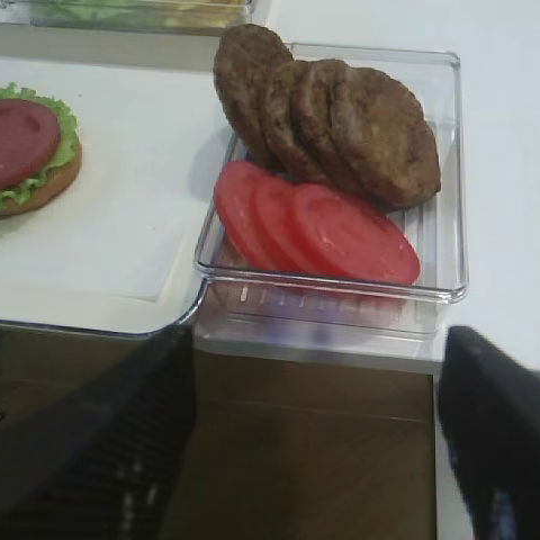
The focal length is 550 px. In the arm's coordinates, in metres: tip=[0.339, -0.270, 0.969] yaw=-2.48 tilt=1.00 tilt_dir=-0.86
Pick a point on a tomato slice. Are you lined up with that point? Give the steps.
Tomato slice: pixel (2, 144)
Where the gripper would land, going straight down: (340, 506)
Error right in the picture ≈ -0.199 m
Error up in the picture ≈ 0.198 m
Picture right, in the arm's axes = (cos(yaw), sin(yaw)) = (cos(-2.48), sin(-2.48)) = (-0.789, -0.614)
Picture up, in the arm's axes = (-sin(yaw), cos(yaw)) = (0.614, -0.789)
Move = error right × picture right + error up × picture up = -0.199 × (-0.789, -0.614) + 0.198 × (0.614, -0.789) = (0.279, -0.034) m
Target = tip + move = (0.339, -0.270) + (0.279, -0.034) = (0.618, -0.304) m
Length of the move = √(0.279² + (-0.034)²) = 0.281 m
Lined up (within 0.02 m)? 0.281 ≥ 0.02, so no
